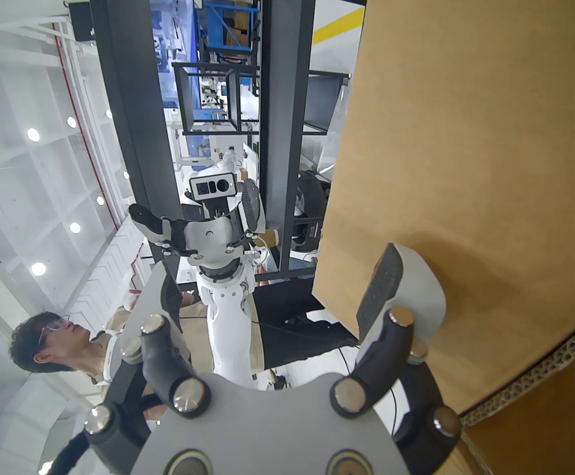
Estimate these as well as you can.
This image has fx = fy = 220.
What's the range from the camera to the surface at (473,426)? Reply in plain English. About 0.11 m from the camera.
Please estimate how far the surface at (62,39) lies from the surface at (64,196). Reply in plain English. My estimate is 2.38 m.
Quick one: depth of the surface at (316,161)? Reply in plain English. It's roughly 1.75 m from the lens.
What is the depth value of the surface at (313,211)? Reply in plain English. About 1.42 m.
What's the depth of the surface at (64,196) in this frame? Reply in plain English. That's 3.36 m.
